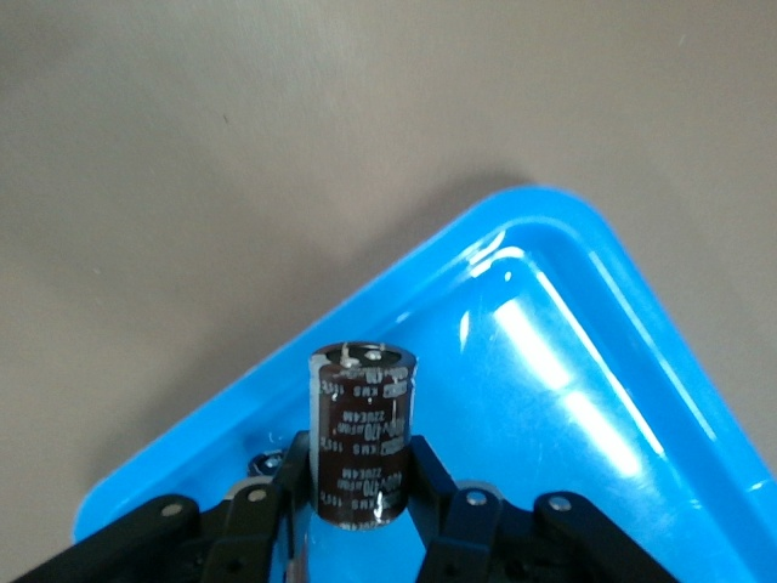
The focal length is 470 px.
From the image, the width of the dark electrolytic capacitor is estimated at 2.8 cm.
Judging from the image, the dark electrolytic capacitor is about 5.2 cm long.
Straight-line distance, the dark electrolytic capacitor at x=362, y=439 to the tray at x=583, y=364: 12.8 cm.
Looking at the dark electrolytic capacitor and the tray, the one further back is the tray.
